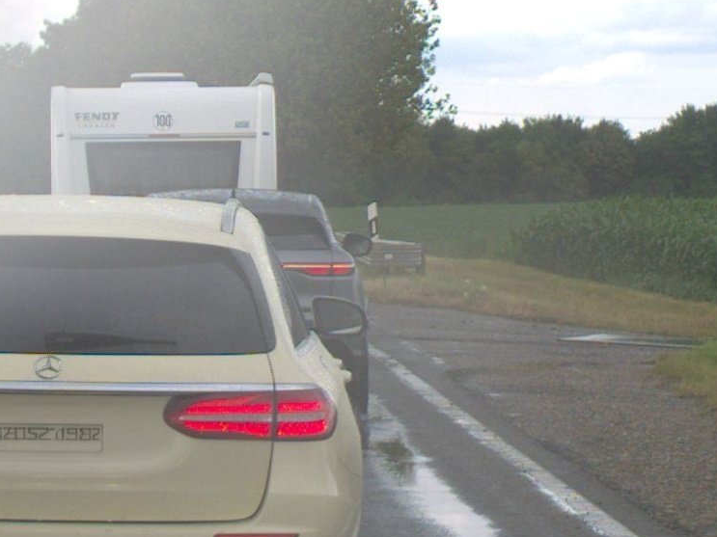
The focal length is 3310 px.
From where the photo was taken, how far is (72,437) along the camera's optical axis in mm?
9239

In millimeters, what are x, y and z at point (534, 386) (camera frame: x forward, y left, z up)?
(26278, -1384, -921)

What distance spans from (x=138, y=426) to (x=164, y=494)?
20cm

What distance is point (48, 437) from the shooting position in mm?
9196

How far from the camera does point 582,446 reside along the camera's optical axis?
20501 mm

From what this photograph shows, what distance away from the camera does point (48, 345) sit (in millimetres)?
9128

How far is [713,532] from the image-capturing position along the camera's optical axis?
15.6 m

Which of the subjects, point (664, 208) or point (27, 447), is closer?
point (27, 447)

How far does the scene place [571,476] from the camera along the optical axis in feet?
57.2

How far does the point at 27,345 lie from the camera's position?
9.19 metres

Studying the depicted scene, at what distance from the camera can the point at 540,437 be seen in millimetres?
20419

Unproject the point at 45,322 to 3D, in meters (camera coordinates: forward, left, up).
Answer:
(9.14, 0.86, -0.15)

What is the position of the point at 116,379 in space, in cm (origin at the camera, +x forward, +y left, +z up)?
(916, 67, -31)

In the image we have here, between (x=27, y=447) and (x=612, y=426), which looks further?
(x=612, y=426)

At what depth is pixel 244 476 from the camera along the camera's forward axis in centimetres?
917

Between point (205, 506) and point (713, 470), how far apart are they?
1029cm

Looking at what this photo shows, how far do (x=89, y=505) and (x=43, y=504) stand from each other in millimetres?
127

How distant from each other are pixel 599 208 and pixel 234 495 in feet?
232

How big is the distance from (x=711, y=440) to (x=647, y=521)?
6.33m

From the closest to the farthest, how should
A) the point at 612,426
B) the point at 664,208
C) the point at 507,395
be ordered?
the point at 612,426 → the point at 507,395 → the point at 664,208

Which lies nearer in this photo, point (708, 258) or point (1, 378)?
point (1, 378)

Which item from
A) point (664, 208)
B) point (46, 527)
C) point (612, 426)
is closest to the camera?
point (46, 527)

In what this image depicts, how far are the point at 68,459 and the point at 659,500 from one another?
8.18 meters
